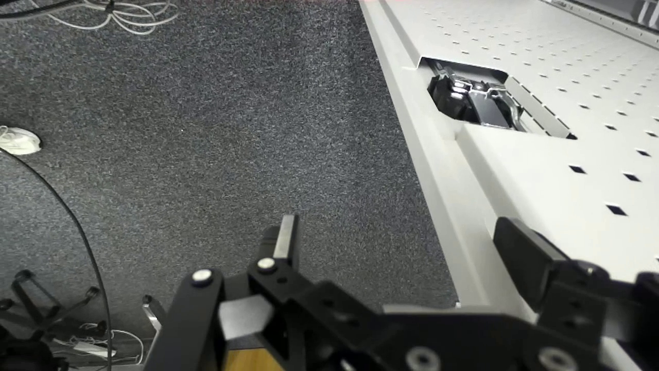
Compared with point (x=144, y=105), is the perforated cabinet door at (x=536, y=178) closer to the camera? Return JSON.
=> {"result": true}
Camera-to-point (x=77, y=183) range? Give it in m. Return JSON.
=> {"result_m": 1.68}
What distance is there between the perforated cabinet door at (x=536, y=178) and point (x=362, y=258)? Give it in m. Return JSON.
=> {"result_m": 1.85}
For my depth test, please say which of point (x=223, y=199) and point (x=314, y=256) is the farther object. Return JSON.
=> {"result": "point (x=314, y=256)"}
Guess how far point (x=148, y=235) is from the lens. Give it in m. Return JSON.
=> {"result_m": 1.91}
